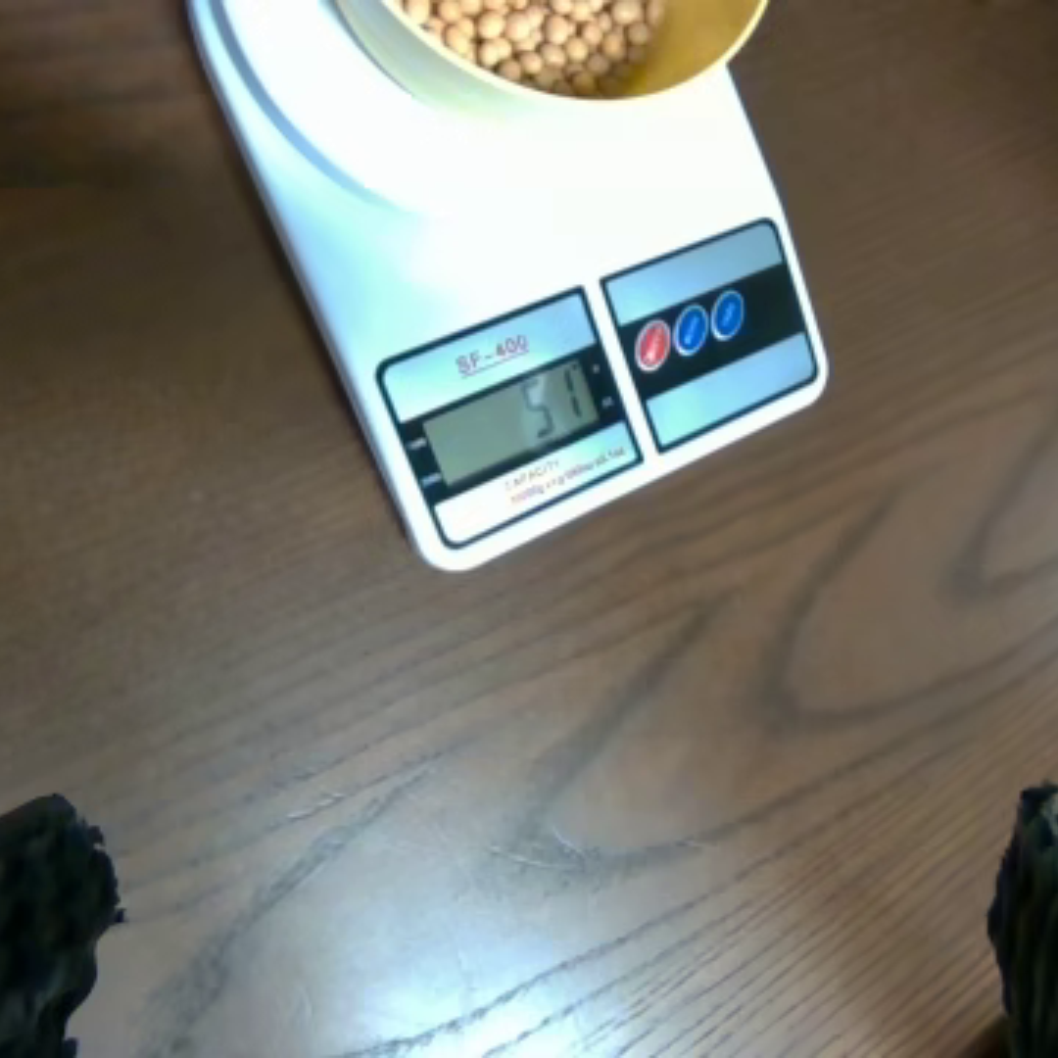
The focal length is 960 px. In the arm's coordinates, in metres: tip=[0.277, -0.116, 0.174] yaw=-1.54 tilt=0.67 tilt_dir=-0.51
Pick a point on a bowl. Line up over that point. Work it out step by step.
Bowl: at (430, 83)
Where the gripper would land: (307, 711)
Gap right in the image ≈ 0.014 m
Gap up in the image ≈ 0.150 m
Image right, in the arm's axes = (cos(yaw), sin(yaw)) = (cos(-1.54), sin(-1.54)) = (0.031, -1.000)
Image up, in the arm's axes = (-sin(yaw), cos(yaw)) = (1.000, 0.031)
Move = gap right · image right + gap up · image up = 0.014 · (0.031, -1.000) + 0.150 · (1.000, 0.031) = (0.150, -0.009) m
Target = tip + move = (0.277, -0.116) + (0.150, -0.009) = (0.427, -0.125) m
Length of the move = √(0.150² + (-0.009)²) = 0.150 m
Already lined up (within 0.02 m)? 0.150 ≥ 0.02, so no
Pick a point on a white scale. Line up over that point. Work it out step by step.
White scale: at (548, 274)
Where the gripper would land: (307, 711)
Gap right in the image ≈ 0.060 m
Gap up in the image ≈ 0.125 m
Image right, in the arm's axes = (cos(yaw), sin(yaw)) = (cos(-1.54), sin(-1.54)) = (0.031, -1.000)
Image up, in the arm's axes = (-sin(yaw), cos(yaw)) = (1.000, 0.031)
Move = gap right · image right + gap up · image up = 0.060 · (0.031, -1.000) + 0.125 · (1.000, 0.031) = (0.127, -0.056) m
Target = tip + move = (0.277, -0.116) + (0.127, -0.056) = (0.404, -0.172) m
Length of the move = √(0.127² + (-0.056)²) = 0.139 m
Already lined up (within 0.02 m)? 0.139 ≥ 0.02, so no
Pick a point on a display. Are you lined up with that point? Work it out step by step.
Display: at (524, 415)
Where the gripper would land: (307, 711)
Gap right in the image ≈ 0.056 m
Gap up in the image ≈ 0.084 m
Image right, in the arm's axes = (cos(yaw), sin(yaw)) = (cos(-1.54), sin(-1.54)) = (0.031, -1.000)
Image up, in the arm's axes = (-sin(yaw), cos(yaw)) = (1.000, 0.031)
Move = gap right · image right + gap up · image up = 0.056 · (0.031, -1.000) + 0.084 · (1.000, 0.031) = (0.086, -0.053) m
Target = tip + move = (0.277, -0.116) + (0.086, -0.053) = (0.363, -0.169) m
Length of the move = √(0.086² + (-0.053)²) = 0.101 m
Lined up (within 0.02 m)? 0.101 ≥ 0.02, so no
